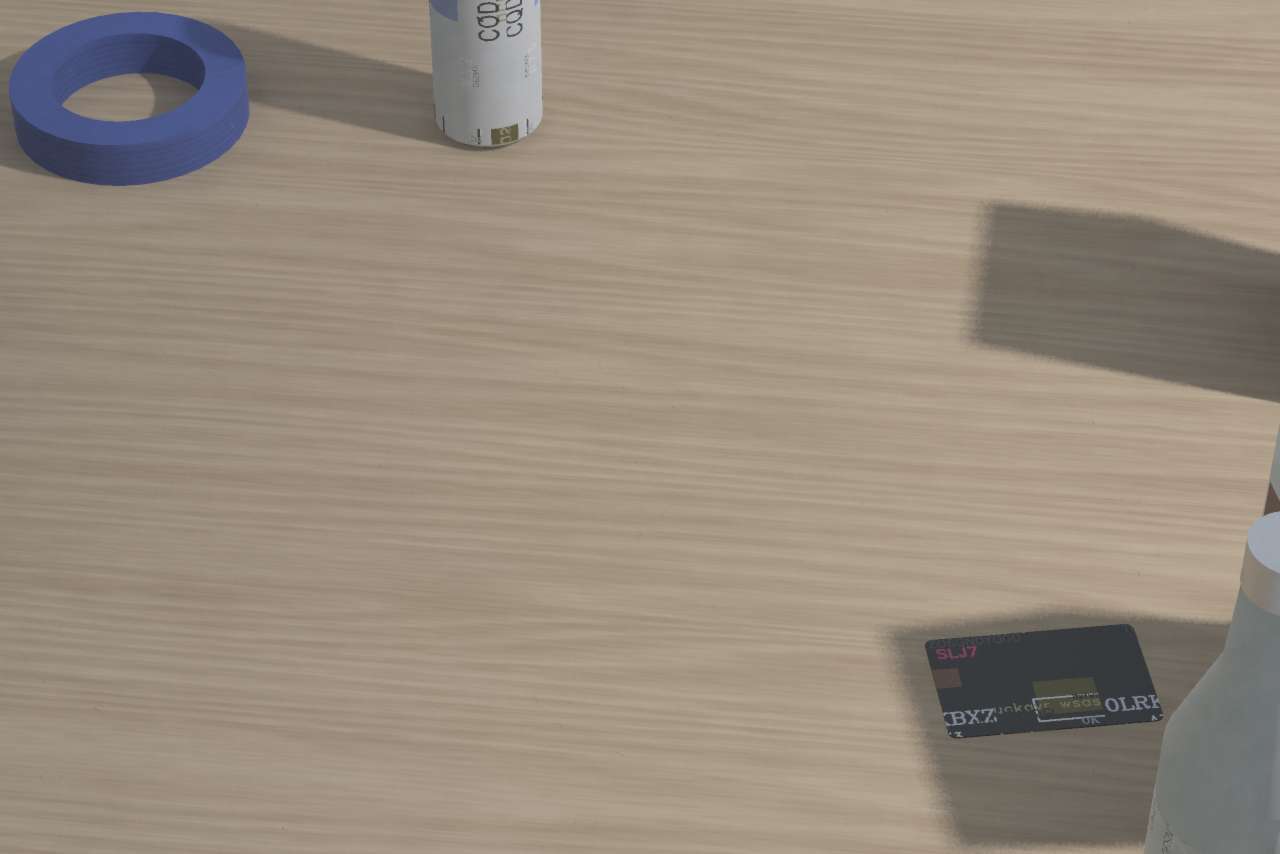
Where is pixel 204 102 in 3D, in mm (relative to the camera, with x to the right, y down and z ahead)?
(-211, -157, 1466)

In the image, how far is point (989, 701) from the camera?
3.928 ft

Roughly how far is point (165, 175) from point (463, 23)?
0.163 m

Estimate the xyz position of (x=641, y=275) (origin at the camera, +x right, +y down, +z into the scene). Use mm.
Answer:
(1, -70, 1404)

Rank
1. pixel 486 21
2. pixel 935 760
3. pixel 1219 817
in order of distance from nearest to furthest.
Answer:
pixel 1219 817 → pixel 935 760 → pixel 486 21

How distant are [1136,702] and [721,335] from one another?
0.917 ft

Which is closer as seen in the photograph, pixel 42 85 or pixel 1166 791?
pixel 1166 791

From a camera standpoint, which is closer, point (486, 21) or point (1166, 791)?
point (1166, 791)

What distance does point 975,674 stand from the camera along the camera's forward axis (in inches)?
47.58

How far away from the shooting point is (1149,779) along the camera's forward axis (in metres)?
1.167

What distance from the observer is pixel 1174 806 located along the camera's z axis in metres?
0.989

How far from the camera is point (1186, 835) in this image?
989 millimetres

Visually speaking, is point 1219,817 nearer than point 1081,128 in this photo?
Yes

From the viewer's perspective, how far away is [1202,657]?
3.994ft

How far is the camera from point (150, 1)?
1.577m

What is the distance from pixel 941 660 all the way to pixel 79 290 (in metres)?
0.448

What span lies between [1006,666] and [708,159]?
1.192 ft

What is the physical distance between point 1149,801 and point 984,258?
34.0 centimetres

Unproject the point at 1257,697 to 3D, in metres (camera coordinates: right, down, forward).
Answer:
(0.194, 0.085, 0.954)

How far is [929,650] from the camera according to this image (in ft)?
3.998

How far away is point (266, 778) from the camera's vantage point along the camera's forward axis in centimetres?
116.6

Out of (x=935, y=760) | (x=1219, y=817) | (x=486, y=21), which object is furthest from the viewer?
(x=486, y=21)

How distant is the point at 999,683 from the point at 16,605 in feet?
1.313
